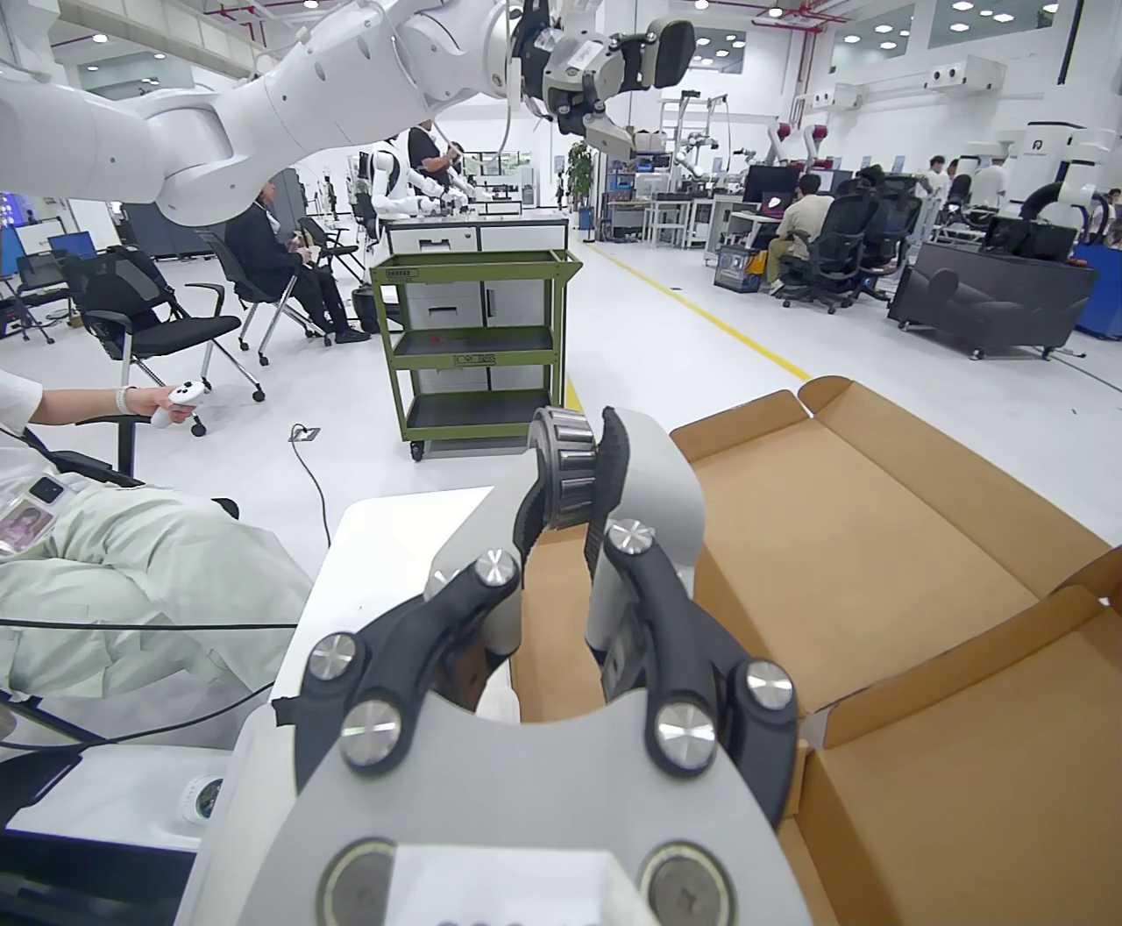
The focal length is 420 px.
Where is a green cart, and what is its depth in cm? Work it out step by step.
Pixel: (488, 413)
Opposite edges: (472, 251), (507, 437)
Span in pixels = √((507 - 472)² + (437 - 251)²) = 189 px
Real span ≈ 70.8 cm
Depth = focal length · real span / span in pixels = 420 · 70.8 / 189 = 157.3 cm
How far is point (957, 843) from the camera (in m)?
0.20
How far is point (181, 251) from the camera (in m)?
4.36
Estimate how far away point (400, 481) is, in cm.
153.5
